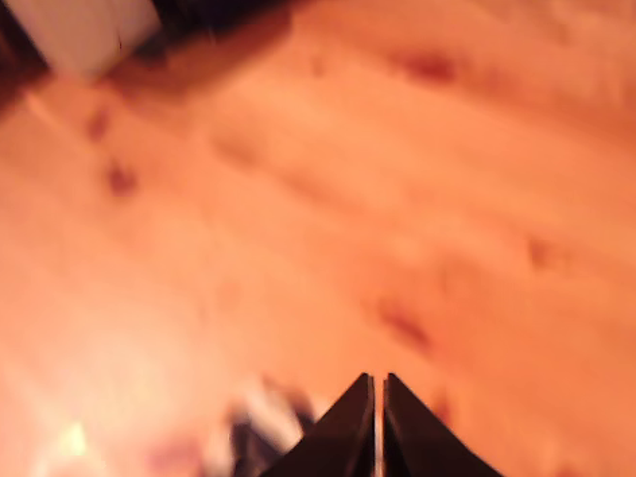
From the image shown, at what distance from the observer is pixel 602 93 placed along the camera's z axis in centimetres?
42.7

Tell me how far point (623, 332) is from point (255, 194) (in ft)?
0.81

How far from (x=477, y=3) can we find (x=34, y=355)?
1.436 ft

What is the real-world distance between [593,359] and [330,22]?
15.12 inches

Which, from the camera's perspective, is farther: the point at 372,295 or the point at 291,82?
the point at 291,82

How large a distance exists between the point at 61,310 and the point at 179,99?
0.21m

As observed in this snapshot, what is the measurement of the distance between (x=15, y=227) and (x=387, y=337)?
0.929 ft

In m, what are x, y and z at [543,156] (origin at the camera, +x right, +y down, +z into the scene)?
(0.149, -0.054, 0.397)

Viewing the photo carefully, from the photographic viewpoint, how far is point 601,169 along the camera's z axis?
0.38 metres

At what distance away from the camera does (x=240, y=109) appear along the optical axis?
49.6cm

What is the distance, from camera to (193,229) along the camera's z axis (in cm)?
41.6

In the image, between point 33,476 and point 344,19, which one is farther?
point 344,19

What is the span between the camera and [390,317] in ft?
1.11

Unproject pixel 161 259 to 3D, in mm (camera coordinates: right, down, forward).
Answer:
(-100, 14, 403)

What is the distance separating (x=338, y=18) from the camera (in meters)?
0.56

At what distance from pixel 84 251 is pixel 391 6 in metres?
0.34

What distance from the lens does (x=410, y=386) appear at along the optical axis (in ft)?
1.01

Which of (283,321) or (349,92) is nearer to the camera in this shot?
(283,321)

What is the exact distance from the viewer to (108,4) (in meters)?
0.55

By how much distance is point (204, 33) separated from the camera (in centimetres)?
57.3

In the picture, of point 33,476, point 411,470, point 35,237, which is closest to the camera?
point 411,470

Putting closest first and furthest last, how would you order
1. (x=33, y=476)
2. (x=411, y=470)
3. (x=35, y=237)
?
(x=411, y=470)
(x=33, y=476)
(x=35, y=237)

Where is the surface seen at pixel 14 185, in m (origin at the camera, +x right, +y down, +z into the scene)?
(-0.226, -0.039, 0.483)
